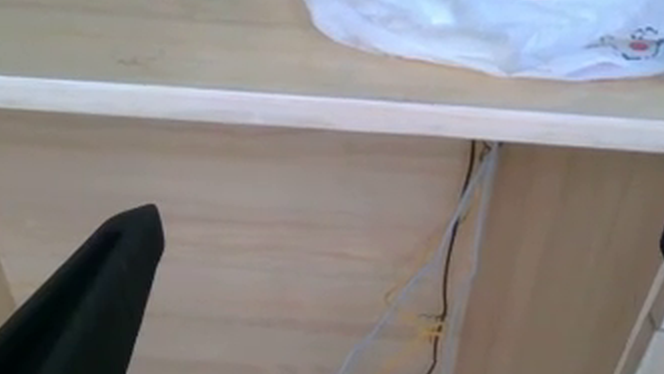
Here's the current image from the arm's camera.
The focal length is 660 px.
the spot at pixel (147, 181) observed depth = 92.1cm.
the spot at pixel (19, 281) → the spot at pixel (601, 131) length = 95.8cm.
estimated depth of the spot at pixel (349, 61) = 39.2cm.
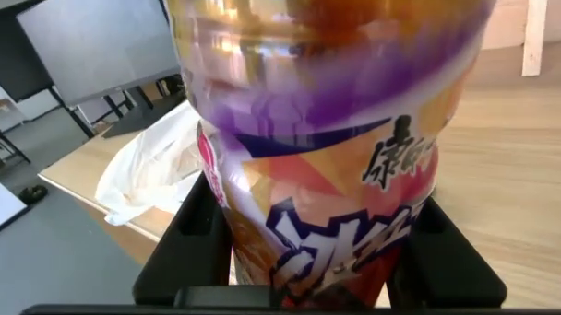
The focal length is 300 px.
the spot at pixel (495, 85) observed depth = 40.0cm.
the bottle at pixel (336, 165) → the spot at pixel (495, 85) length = 45.0cm.
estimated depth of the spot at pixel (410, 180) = 6.8cm.
